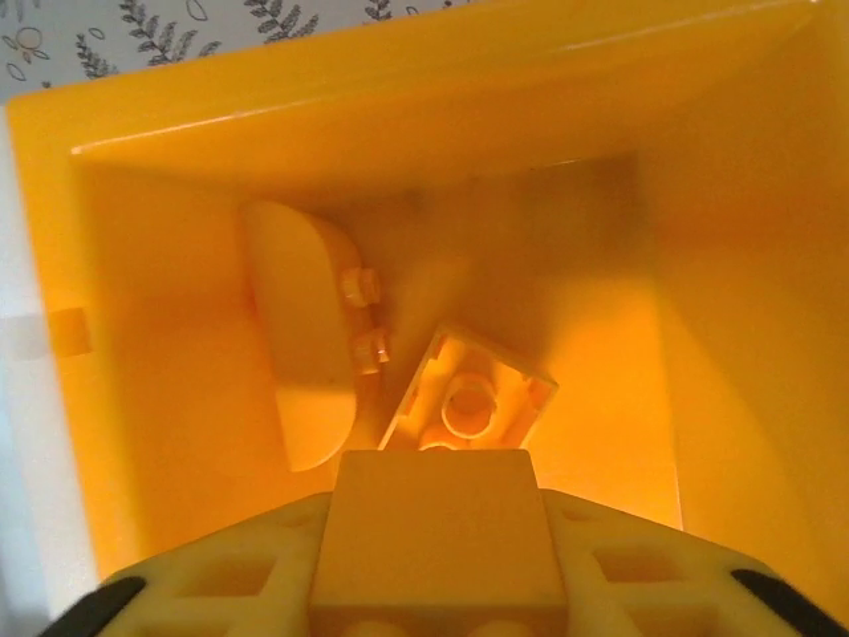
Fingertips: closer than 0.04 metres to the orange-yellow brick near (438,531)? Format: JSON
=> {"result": true}
